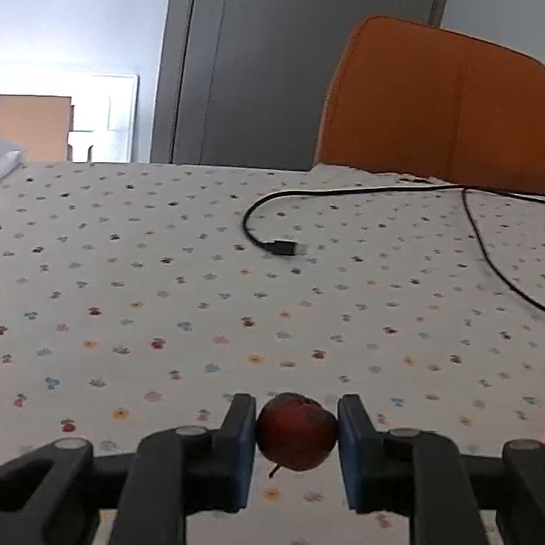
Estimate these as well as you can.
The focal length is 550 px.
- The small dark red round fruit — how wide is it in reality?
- 20 mm
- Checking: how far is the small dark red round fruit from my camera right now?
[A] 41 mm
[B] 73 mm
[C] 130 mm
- [C] 130 mm
